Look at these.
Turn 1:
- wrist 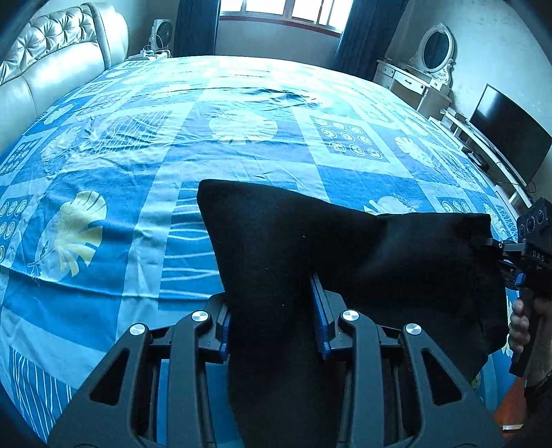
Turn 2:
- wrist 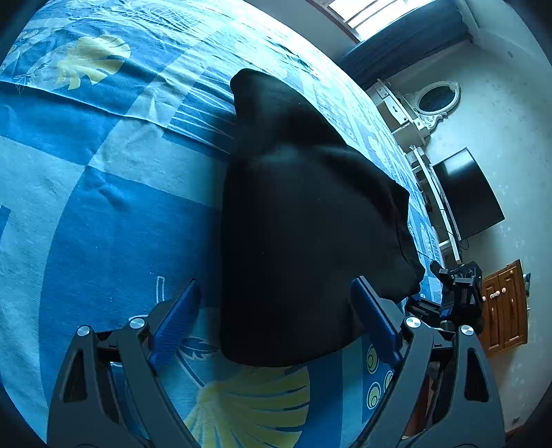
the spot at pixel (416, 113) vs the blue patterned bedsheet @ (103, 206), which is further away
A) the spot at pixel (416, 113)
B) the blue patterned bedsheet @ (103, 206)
A) the spot at pixel (416, 113)

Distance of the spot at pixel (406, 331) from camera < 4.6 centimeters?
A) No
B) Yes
A) No

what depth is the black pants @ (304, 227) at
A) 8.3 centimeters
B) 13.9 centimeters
B) 13.9 centimeters

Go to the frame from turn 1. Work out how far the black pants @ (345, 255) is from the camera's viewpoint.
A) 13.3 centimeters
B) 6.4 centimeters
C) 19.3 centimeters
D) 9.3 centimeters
A) 13.3 centimeters

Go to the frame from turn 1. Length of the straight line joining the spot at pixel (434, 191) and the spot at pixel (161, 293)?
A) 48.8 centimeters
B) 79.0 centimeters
A) 48.8 centimeters

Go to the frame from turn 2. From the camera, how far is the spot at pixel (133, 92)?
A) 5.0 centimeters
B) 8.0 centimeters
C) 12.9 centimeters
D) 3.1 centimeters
C) 12.9 centimeters

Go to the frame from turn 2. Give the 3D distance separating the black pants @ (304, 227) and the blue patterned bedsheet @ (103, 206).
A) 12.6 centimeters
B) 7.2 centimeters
A) 12.6 centimeters

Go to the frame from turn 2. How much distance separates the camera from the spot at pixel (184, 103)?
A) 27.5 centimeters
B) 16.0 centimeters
B) 16.0 centimeters

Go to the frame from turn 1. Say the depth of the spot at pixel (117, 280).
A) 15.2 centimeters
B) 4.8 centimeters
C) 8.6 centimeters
A) 15.2 centimeters

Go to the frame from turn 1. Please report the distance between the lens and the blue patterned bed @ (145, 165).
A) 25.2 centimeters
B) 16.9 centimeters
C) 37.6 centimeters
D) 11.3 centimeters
A) 25.2 centimeters

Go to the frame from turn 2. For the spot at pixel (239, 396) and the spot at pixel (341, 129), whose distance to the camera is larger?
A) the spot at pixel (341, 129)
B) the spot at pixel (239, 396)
A) the spot at pixel (341, 129)

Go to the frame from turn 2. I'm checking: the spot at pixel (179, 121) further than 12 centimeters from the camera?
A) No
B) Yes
B) Yes

